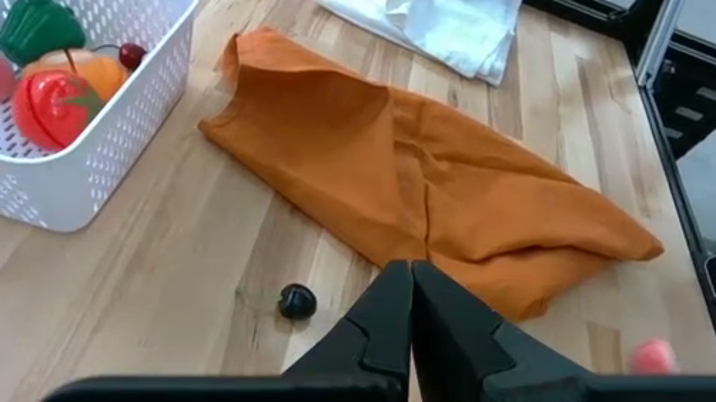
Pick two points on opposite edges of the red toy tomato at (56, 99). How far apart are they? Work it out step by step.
Actual size ~ 5.3 cm
Endpoints: (24, 136), (78, 75)
Size in the image = sqrt((78 - 24)**2 + (136 - 75)**2) = 81 px
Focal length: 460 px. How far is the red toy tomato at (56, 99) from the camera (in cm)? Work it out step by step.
Depth = focal length * actual size / size in the image = 460 * 5.3 / 81 = 30.1 cm
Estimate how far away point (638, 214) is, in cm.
48.1
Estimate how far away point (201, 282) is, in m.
0.307
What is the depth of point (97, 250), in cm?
30.0
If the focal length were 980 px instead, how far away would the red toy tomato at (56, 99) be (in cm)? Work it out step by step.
Depth = focal length * actual size / size in the image = 980 * 5.3 / 81 = 64.1 cm
